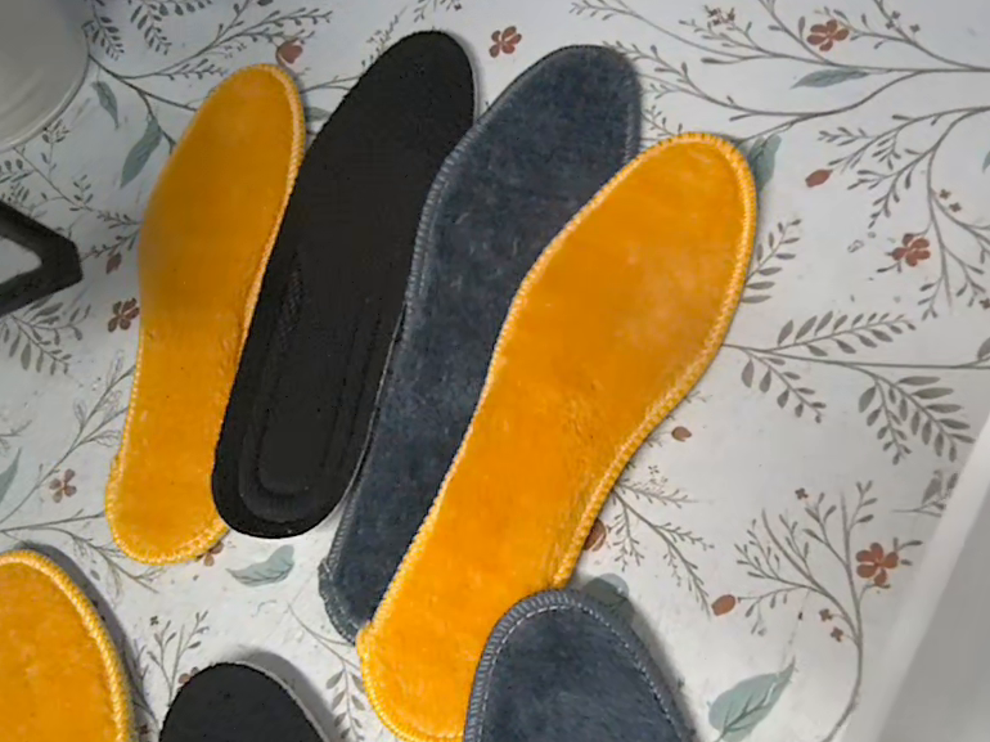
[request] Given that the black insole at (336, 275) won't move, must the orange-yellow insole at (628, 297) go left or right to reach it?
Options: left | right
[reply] left
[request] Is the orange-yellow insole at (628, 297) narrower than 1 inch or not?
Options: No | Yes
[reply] No
